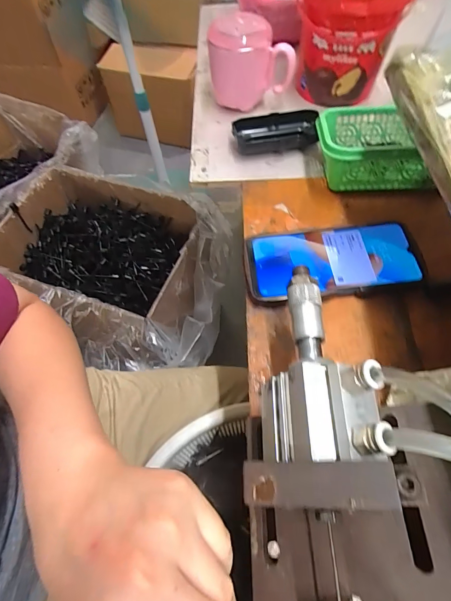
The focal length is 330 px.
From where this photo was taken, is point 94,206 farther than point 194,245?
Yes

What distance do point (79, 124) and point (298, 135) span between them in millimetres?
777

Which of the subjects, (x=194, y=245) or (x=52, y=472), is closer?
(x=52, y=472)

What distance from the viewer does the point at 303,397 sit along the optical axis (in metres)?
0.189

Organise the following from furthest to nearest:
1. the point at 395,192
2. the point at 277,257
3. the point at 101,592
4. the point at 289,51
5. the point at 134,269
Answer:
the point at 134,269 → the point at 289,51 → the point at 395,192 → the point at 277,257 → the point at 101,592

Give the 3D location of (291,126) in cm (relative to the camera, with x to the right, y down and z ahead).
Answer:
(8.6, -22.6, 43.3)

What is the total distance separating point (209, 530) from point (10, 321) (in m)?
0.224

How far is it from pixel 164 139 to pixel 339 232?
1444mm

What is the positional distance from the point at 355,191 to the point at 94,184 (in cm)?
67.5

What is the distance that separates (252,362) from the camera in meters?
0.291

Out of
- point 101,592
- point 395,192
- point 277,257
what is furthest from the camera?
point 395,192

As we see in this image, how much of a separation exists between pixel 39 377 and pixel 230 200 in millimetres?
1192

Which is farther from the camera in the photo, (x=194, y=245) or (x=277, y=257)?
(x=194, y=245)

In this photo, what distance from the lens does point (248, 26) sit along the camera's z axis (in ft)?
1.323

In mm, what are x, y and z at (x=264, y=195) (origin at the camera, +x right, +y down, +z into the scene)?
(46, -123, 390)

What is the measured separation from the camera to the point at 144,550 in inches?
5.33

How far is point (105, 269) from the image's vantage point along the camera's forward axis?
765 millimetres

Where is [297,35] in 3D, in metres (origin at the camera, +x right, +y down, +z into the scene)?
(0.108, -0.399, 0.501)

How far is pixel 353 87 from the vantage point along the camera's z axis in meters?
0.435

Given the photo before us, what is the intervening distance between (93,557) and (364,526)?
15.4 centimetres

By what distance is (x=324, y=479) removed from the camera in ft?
0.509

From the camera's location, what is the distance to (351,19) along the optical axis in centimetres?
37.3

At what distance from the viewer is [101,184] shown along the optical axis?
818 mm
